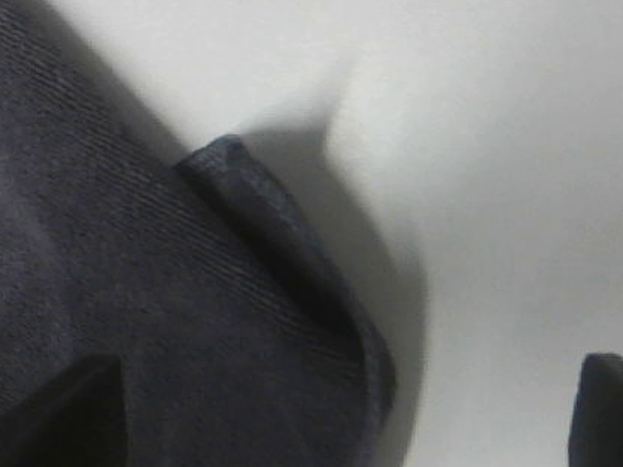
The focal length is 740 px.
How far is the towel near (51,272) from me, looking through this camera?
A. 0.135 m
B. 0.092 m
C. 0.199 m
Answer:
C. 0.199 m
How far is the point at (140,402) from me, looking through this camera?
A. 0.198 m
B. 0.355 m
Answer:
A. 0.198 m
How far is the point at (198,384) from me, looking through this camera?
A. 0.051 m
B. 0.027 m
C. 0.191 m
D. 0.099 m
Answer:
C. 0.191 m
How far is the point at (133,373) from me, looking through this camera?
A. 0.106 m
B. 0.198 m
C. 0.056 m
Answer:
B. 0.198 m
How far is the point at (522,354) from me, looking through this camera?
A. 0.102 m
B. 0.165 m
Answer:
B. 0.165 m
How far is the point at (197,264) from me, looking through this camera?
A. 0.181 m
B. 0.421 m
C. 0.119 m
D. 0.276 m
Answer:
A. 0.181 m
